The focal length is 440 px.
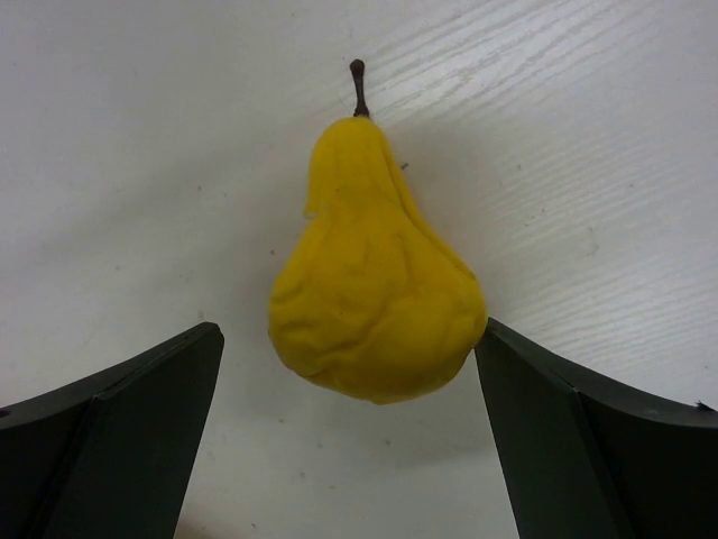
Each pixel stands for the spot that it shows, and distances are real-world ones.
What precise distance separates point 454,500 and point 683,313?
0.121 meters

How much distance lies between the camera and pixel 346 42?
0.146 m

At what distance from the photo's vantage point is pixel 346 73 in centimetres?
14.9

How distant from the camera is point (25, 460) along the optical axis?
6.5cm

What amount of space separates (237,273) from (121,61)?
0.286 feet

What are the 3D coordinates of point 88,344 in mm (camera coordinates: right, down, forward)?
(-123, 32, 197)

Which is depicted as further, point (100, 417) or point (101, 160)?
point (101, 160)

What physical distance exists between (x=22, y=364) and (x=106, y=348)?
47 mm

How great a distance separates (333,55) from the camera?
148 mm

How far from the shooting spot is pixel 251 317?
0.596 ft

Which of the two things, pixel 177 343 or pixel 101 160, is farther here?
pixel 101 160

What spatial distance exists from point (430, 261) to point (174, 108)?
0.110m

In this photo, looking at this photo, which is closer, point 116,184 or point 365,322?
point 365,322

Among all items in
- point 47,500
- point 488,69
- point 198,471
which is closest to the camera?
point 47,500

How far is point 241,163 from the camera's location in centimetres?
16.3

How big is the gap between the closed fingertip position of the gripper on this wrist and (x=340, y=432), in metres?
0.067

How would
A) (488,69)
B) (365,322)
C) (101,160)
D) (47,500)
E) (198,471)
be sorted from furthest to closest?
1. (198,471)
2. (101,160)
3. (488,69)
4. (365,322)
5. (47,500)

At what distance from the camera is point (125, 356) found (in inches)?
7.74

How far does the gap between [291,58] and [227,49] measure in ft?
0.075

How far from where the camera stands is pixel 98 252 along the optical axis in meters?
0.182

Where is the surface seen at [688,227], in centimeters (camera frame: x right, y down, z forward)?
(11.2, -1.6, 14.9)

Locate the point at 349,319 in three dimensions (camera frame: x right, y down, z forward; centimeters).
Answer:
(-0.3, 1.2, 11.9)

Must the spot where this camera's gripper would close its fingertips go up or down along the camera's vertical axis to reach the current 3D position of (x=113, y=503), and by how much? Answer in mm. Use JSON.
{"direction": "down", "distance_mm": 26}

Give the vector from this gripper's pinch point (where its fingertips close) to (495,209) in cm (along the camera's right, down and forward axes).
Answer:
(5.2, -4.2, 0.7)

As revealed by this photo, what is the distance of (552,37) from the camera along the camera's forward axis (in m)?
0.138

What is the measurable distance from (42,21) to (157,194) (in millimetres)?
71

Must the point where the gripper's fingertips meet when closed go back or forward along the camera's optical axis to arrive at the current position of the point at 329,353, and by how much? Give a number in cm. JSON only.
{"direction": "back", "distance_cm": 2.7}
